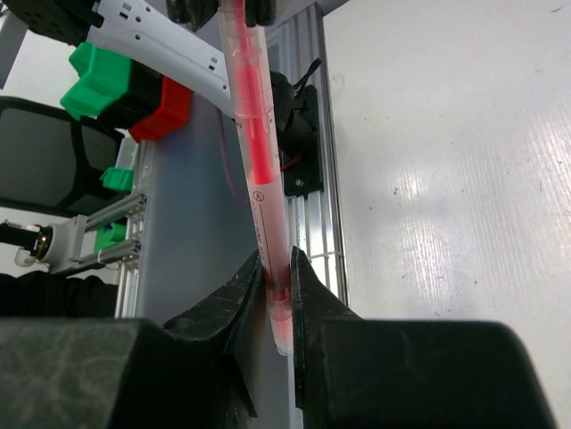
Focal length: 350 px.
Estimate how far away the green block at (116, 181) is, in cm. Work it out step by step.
Real span ~ 9.2 cm
Endpoints: (115, 191), (118, 168)
Span in the image = sqrt((118 - 115)**2 + (191 - 168)**2) = 23 px
Depth = focal length * real span / span in the image = 350 * 9.2 / 23 = 140.0 cm
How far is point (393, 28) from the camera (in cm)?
55.5
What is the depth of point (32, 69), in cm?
138.8
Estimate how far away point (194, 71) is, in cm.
41.5
